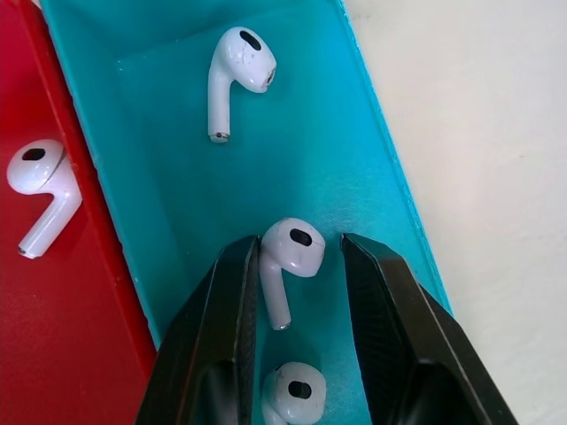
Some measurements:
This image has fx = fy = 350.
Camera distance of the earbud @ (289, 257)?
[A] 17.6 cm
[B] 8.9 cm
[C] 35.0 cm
[B] 8.9 cm
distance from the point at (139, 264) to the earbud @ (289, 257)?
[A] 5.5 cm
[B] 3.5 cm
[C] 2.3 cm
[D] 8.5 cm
[B] 3.5 cm
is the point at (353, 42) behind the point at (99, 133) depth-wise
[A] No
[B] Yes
[B] Yes
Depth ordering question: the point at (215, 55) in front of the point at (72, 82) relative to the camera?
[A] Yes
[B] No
[B] No
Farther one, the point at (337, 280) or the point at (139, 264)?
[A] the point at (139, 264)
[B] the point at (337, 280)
[B] the point at (337, 280)
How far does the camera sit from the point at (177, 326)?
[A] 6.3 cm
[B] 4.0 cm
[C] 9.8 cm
[A] 6.3 cm
